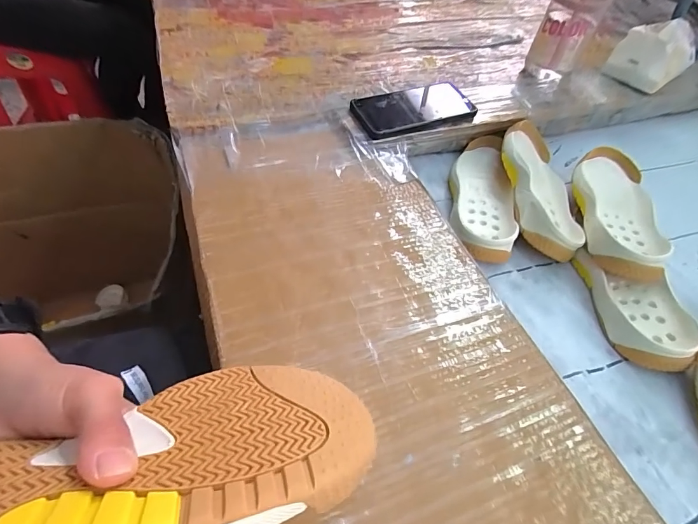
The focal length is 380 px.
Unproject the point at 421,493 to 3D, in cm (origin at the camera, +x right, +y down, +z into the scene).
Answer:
(5.0, 15.9, 26.5)

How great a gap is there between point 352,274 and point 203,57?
0.46 m

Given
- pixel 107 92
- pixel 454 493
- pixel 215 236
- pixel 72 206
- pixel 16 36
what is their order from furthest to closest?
pixel 107 92 → pixel 16 36 → pixel 72 206 → pixel 215 236 → pixel 454 493

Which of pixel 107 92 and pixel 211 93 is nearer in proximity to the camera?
pixel 211 93

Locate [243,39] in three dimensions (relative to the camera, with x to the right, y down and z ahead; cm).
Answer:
(-17.8, -37.3, 64.7)

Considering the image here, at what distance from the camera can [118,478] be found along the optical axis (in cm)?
14.2

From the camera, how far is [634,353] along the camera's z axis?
376 millimetres

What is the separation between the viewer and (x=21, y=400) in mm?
177

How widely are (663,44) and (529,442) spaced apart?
0.65 metres

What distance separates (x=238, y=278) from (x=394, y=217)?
0.18 metres

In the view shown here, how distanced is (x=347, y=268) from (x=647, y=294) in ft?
1.09

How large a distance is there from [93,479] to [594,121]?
76.7 centimetres

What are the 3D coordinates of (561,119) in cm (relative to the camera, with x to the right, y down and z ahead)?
(33.5, -22.5, 60.9)

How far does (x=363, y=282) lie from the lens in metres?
0.37

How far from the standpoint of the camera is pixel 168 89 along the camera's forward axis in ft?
1.74

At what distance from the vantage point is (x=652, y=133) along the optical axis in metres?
0.67

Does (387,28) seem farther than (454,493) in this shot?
Yes

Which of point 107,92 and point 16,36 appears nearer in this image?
point 16,36

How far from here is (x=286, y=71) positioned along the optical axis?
1.938 ft

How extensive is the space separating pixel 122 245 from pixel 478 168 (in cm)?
90.0

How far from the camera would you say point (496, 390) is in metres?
0.31

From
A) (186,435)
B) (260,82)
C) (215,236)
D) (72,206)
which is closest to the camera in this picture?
(186,435)

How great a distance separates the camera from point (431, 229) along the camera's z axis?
41.6cm
